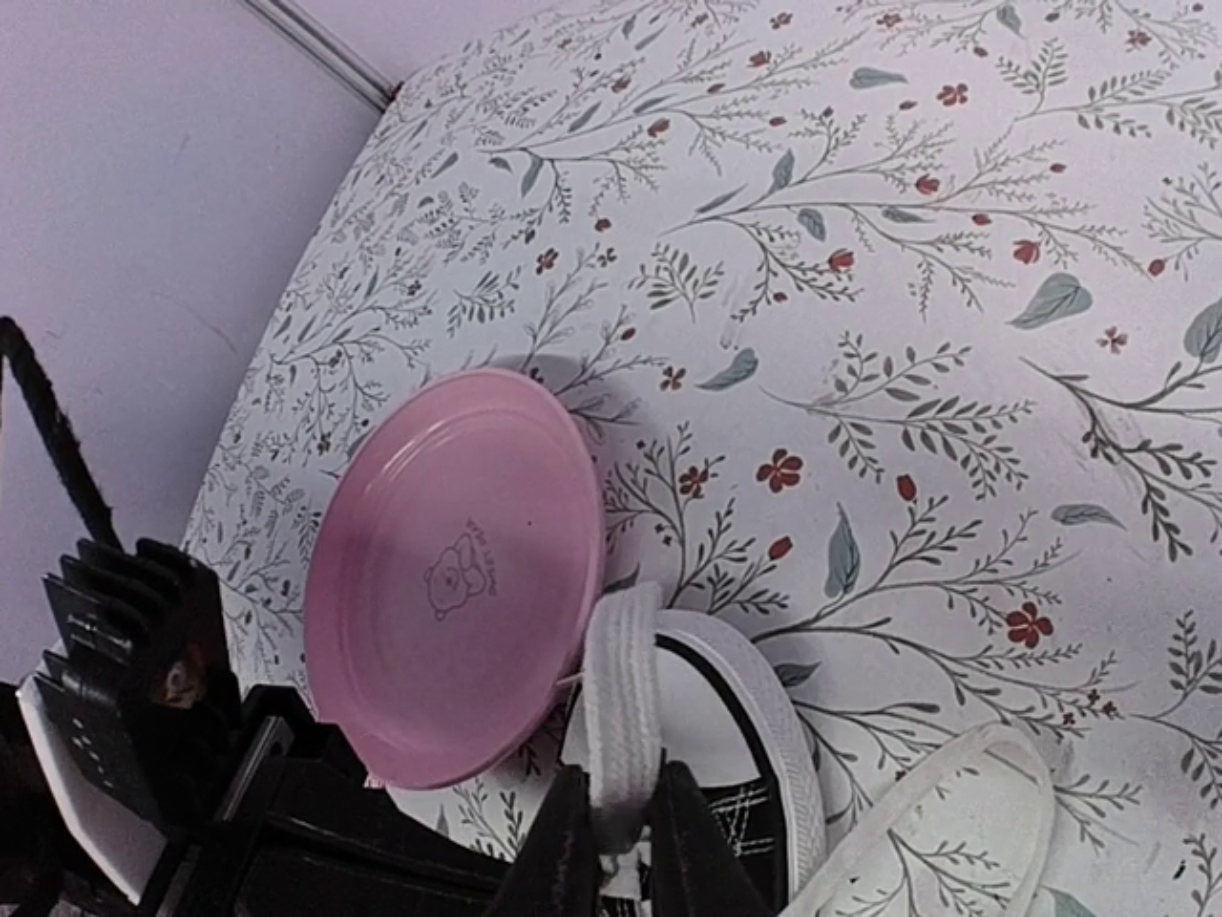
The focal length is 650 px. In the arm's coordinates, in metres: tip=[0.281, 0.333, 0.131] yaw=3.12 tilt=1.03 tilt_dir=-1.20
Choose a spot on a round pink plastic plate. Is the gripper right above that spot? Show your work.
Round pink plastic plate: at (455, 568)
Spot straight below the gripper: (818, 764)
Error right in the image: about -0.165 m
Error up in the image: about 0.095 m
Image right, in the arm's axes = (cos(yaw), sin(yaw)) = (cos(3.12), sin(3.12)) = (-1.000, 0.022)
Image up, in the arm's axes = (-sin(yaw), cos(yaw)) = (-0.022, -1.000)
Move = error right * image right + error up * image up = -0.165 * (-1.000, 0.022) + 0.095 * (-0.022, -1.000) = (0.163, -0.099) m
New position = tip + move = (0.281, 0.333) + (0.163, -0.099) = (0.444, 0.234) m
Length of the move = sqrt(0.163^2 + (-0.099)^2) = 0.191 m
Lined up (within 0.02 m)? 0.191 >= 0.02, so no
